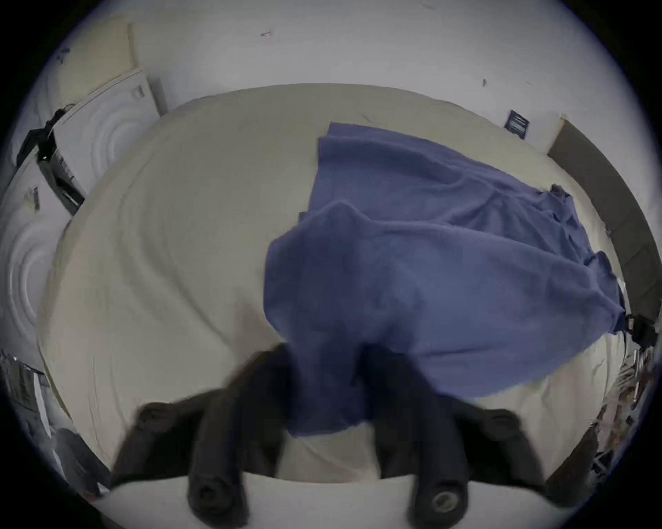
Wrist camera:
deeper of point column 402, row 127 and point column 240, row 180: point column 402, row 127
lens-to-point column 214, row 135 distance (centimetres): 26
depth of point column 205, row 294 (centimetres): 12
depth reading for point column 465, row 149 (centimetres): 26
point column 290, row 163 distance to camera (centimetres): 20
depth to point column 208, row 240 (centimetres): 15
estimated 3D distance, point column 208, row 240 to point column 205, row 294 (centimetres): 5
point column 290, row 163 / point column 465, row 149 distance (centimetres): 31
